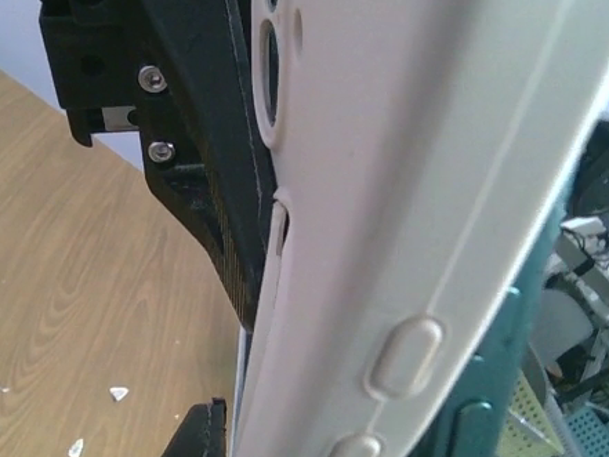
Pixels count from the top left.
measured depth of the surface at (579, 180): 39 centimetres
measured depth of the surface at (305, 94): 6 centimetres
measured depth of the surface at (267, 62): 9 centimetres
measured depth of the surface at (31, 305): 43 centimetres
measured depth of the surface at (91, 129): 16 centimetres
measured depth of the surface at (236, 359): 59 centimetres
